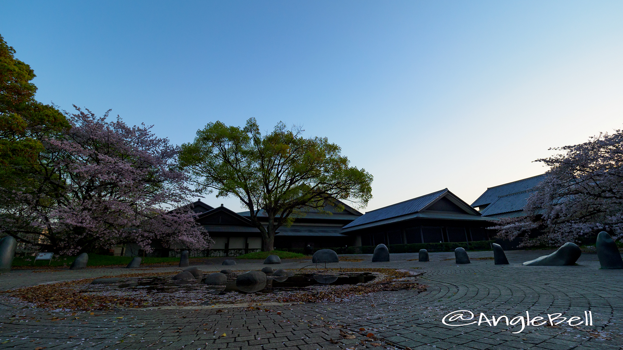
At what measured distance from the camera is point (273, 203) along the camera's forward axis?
2539 centimetres

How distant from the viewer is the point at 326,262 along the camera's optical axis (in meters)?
16.1

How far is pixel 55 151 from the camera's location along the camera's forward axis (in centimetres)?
1791

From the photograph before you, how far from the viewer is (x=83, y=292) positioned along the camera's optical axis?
6.77 m

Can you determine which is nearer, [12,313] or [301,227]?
[12,313]

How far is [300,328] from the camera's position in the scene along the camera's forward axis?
330cm

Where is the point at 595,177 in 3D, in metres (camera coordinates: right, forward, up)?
(14.09, 13.43, -0.10)

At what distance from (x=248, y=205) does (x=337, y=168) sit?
9.18m

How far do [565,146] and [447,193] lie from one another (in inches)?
741

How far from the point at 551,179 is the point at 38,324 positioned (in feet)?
68.6

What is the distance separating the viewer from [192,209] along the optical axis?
89.1 ft

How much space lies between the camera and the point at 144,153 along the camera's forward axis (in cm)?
1928

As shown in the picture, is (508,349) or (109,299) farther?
(109,299)

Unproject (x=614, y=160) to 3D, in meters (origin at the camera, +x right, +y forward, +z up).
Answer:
(14.88, 13.32, 0.73)

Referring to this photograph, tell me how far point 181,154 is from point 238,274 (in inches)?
618

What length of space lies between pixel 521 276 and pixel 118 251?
48.7 metres

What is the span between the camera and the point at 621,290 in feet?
15.2

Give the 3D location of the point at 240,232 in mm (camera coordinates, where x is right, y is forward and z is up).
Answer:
(-8220, 31547, -6671)

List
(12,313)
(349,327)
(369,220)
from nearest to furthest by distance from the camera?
1. (349,327)
2. (12,313)
3. (369,220)

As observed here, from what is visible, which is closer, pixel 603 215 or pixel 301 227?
pixel 603 215

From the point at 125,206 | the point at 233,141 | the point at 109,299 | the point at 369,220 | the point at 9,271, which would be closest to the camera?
the point at 109,299

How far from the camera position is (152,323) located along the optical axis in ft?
11.9

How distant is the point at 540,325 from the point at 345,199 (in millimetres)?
22781
